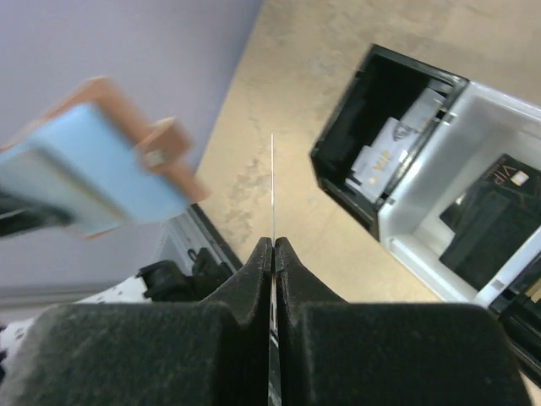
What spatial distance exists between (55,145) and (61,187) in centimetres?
4.7

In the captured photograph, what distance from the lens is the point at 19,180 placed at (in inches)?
9.76

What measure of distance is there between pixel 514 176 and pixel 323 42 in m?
0.346

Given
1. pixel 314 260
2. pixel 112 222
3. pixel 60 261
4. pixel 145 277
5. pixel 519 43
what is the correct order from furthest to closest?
pixel 60 261
pixel 145 277
pixel 314 260
pixel 519 43
pixel 112 222

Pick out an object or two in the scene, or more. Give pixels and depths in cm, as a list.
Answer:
- wallet (89, 161): 21.9 cm
- black pouch (494, 228): 30.8 cm

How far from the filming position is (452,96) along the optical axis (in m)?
0.288

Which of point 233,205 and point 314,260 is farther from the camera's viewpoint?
point 233,205

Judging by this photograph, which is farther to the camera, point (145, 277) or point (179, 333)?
point (145, 277)

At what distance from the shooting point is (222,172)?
68.9cm

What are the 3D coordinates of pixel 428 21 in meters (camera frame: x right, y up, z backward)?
(0.183, 0.222, -0.392)

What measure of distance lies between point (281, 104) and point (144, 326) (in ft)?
1.881

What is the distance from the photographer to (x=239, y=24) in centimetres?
66.4

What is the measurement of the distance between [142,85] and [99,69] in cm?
7.7

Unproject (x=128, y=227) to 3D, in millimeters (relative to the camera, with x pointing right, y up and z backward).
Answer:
(-358, -49, -798)

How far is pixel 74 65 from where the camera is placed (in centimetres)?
56.7

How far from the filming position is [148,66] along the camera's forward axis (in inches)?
24.64

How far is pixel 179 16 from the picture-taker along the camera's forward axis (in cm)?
60.8

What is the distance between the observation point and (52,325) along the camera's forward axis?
0.110 feet
